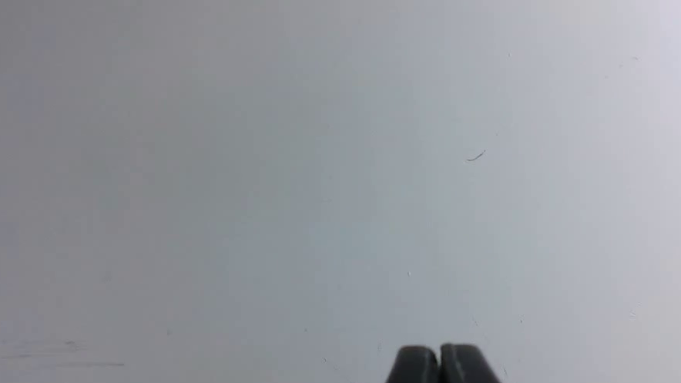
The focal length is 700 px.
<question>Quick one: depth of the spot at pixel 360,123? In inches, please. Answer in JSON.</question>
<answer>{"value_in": 13.4}</answer>
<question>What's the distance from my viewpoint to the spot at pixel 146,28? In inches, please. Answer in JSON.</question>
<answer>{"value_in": 13.8}</answer>
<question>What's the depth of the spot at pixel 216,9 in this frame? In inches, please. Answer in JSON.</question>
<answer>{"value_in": 13.8}</answer>
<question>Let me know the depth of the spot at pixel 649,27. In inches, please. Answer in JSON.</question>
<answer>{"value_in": 13.4}</answer>
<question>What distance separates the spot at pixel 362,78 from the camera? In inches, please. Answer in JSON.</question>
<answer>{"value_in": 13.5}</answer>
